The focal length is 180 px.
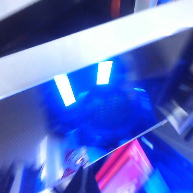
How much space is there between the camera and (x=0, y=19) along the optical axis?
0.15 metres

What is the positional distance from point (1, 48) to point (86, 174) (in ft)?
0.44

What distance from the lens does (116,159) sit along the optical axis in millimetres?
567

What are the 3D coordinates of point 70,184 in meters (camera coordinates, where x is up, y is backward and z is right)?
(-0.039, -0.082, -0.011)

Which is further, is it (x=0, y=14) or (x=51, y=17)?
(x=51, y=17)

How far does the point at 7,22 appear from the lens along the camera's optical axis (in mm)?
156

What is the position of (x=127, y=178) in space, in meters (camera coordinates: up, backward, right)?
(-0.246, -0.547, 0.094)

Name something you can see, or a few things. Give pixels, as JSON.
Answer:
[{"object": "door glass", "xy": [104, 116]}]

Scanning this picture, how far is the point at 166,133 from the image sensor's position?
2.060 feet

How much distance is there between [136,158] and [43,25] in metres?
0.50

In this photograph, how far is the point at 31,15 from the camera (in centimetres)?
17.1

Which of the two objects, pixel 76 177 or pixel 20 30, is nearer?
pixel 76 177

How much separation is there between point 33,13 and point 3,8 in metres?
0.02

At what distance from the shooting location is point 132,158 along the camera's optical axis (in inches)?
22.51

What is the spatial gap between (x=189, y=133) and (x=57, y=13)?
0.61m

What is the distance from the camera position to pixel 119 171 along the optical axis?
0.55 meters

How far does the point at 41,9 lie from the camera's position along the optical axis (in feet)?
0.57

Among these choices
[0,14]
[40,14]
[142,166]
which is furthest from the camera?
[142,166]
